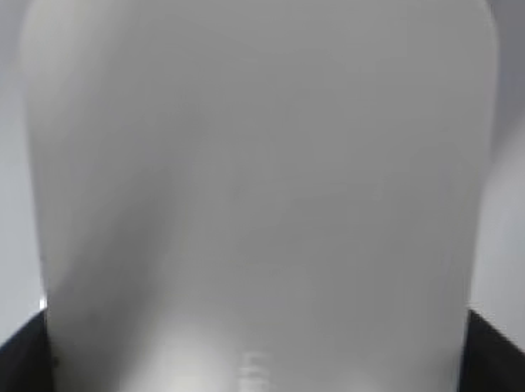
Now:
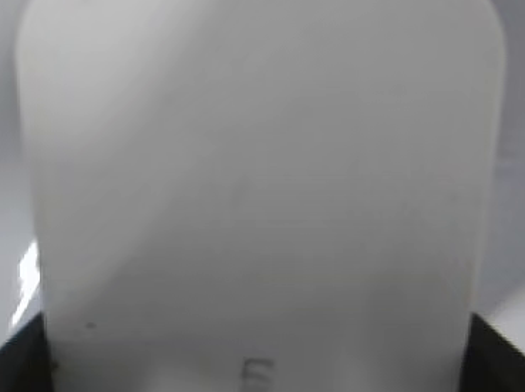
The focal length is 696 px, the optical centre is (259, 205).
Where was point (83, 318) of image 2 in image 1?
moved
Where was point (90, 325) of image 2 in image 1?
moved
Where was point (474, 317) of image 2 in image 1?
on the gripper
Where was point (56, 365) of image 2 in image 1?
on the gripper
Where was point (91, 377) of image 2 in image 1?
moved
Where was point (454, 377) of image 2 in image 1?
on the gripper
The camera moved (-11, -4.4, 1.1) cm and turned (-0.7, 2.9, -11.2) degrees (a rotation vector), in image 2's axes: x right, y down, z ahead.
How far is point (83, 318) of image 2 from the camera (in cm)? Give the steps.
In image 1: it moved, so can't triangulate
Estimated depth ≈ 10.2 cm
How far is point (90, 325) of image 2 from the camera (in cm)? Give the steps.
In image 1: it moved, so can't triangulate
Estimated depth ≈ 10.2 cm
